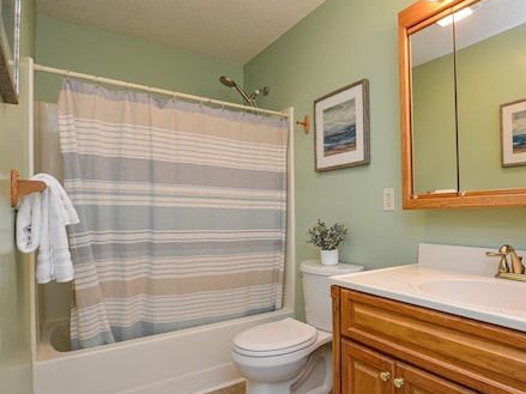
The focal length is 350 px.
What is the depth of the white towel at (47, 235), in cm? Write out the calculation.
Edge pixels: (47, 173), (47, 283)
Physical size ≈ 37.0 cm
Size in pixels = 283 − 173 = 110 px
Depth = focal length × physical size / size in pixels = 350 × 37.0 / 110 = 117.7 cm
